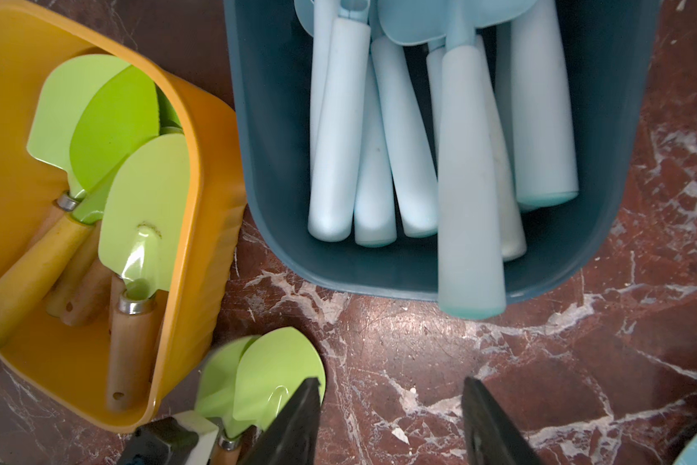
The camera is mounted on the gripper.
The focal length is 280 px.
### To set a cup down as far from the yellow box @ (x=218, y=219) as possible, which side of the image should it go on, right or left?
Right

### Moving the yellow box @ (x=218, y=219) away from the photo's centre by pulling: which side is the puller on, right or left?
Left

